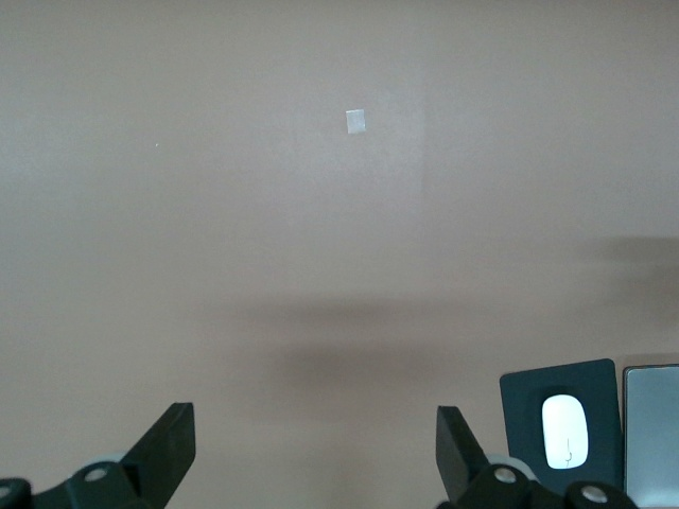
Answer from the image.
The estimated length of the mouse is 0.105 meters.
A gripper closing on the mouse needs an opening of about 0.059 meters.
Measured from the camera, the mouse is 0.569 meters away.
